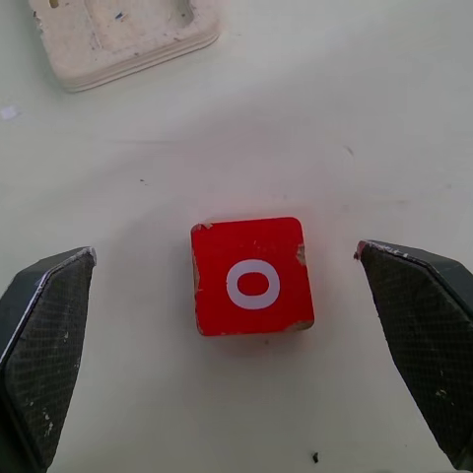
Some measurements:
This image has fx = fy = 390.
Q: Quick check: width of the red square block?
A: 1.2 in
